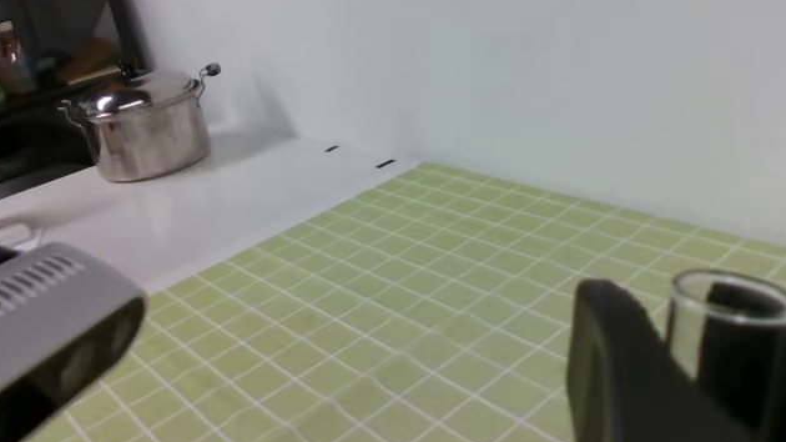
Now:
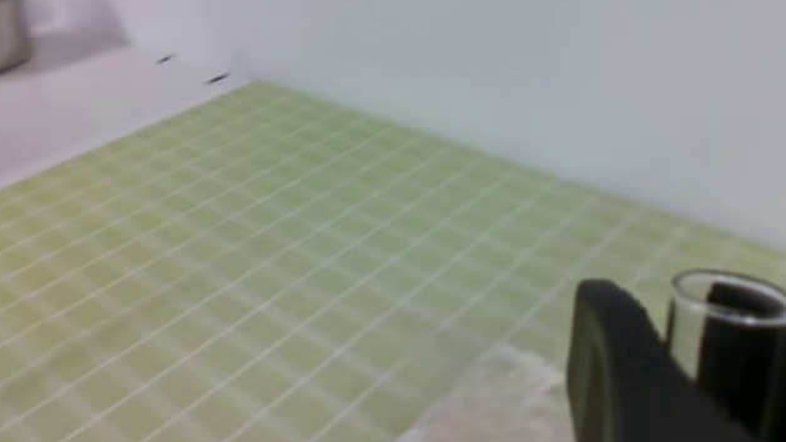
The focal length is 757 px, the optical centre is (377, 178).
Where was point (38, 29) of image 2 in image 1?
[213, 128]
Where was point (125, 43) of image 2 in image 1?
[293, 135]
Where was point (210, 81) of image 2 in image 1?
[379, 166]
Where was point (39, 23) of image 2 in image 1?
[214, 122]
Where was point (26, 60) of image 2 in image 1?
[204, 157]
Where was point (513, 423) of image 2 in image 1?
out of view
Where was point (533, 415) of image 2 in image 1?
out of view
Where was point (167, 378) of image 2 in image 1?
out of view
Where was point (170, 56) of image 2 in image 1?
[336, 145]
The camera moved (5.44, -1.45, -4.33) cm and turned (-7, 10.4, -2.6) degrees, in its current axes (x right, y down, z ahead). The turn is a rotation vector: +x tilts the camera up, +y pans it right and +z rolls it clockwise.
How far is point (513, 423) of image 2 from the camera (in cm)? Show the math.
In image 1: out of view, so can't triangulate
Depth by eye ~ 52.5 cm
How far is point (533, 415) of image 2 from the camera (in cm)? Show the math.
In image 1: out of view, so can't triangulate
Depth by eye ~ 53.5 cm
